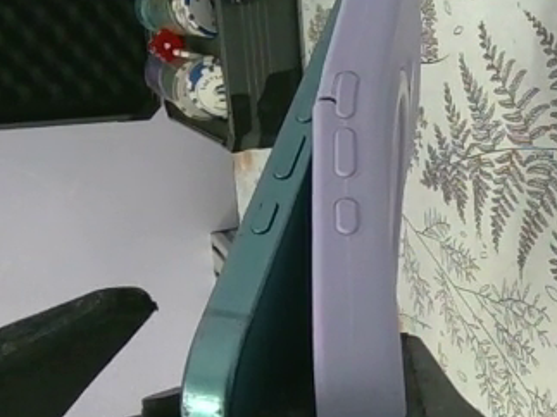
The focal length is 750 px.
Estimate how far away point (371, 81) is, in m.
0.128
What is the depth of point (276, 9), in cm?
44.9
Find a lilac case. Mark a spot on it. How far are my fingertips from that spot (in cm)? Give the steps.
Where the fingertips would meet: at (368, 350), depth: about 14.9 cm
Lilac case: at (373, 59), depth: about 13.2 cm
Forward = object depth - fingertip depth = 13.2 - 14.9 = -1.7 cm
Right of the fingertips: about 0.1 cm
Down from the fingertips: about -5.3 cm
Total distance = sqrt(forward^2 + right^2 + down^2) = sqrt((-1.7)^2 + 0.1^2 + (-5.3)^2) = 5.6 cm
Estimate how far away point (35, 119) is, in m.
0.615
